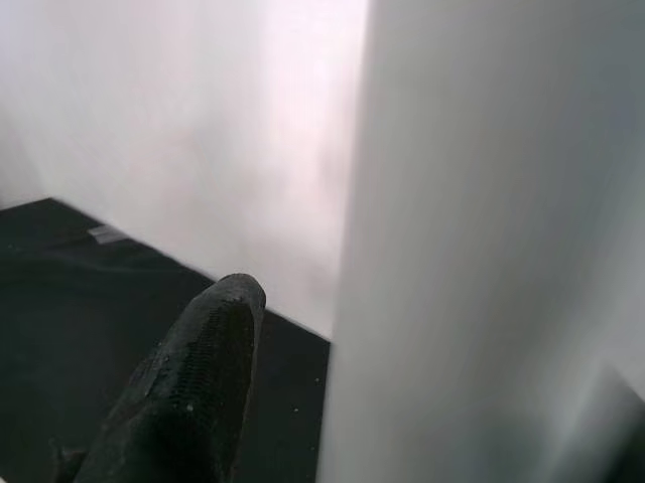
Q1. Camera distance of the spot at 252,140? No need to be exact.
A1. It's roughly 40 centimeters from the lens.

Q2. Depth reading at the spot at 138,240? No need to be exact.
A2. Looks like 58 centimeters.

Q3. Find the depth of the spot at 213,337. No need to be exact.
A3. The camera is 7 centimeters from the spot at 213,337.

Q4. What's the 3D distance the spot at 213,337 to the spot at 138,240? No need to be exact.
A4. That's roughly 56 centimeters.

Q5. Work out how far the spot at 286,164 is from the camera's viewpoint. No need to be exact.
A5. Roughly 39 centimeters.

Q6. How far apart, point to point, are the spot at 252,140 and the spot at 203,165? No need to be exact.
A6. About 8 centimeters.

